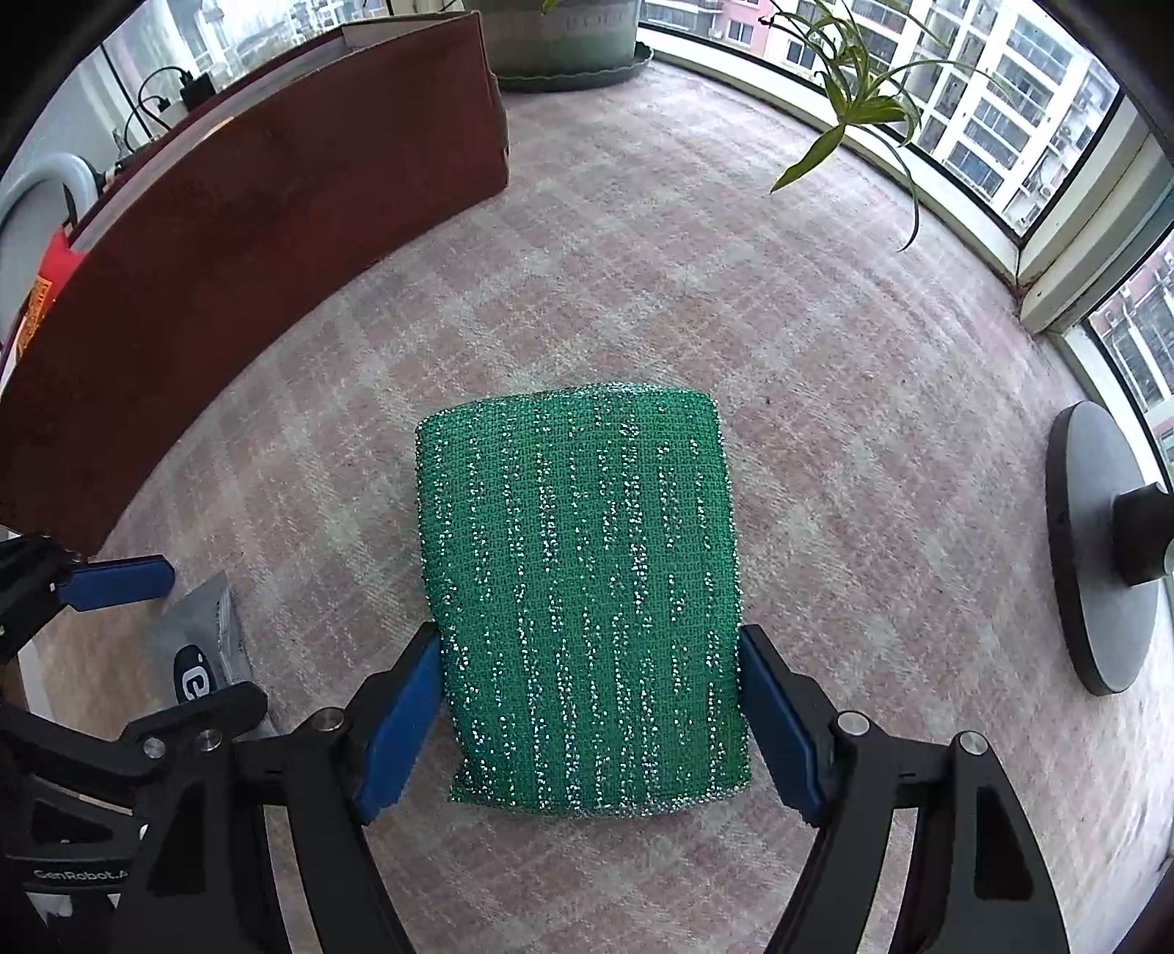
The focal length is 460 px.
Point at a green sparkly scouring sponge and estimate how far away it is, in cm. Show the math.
Position in the image: (582, 595)
Edges: (434, 619), (739, 587)
Span in pixels = √((739 − 434)² + (619 − 587)²) = 307 px
True span ≈ 7.3 cm
Distance from the camera = focal length × true span ÷ span in pixels = 460 × 7.3 ÷ 307 = 10.9 cm
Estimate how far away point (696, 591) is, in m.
0.102
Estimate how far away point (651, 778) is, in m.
0.094
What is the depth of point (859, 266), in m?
0.171
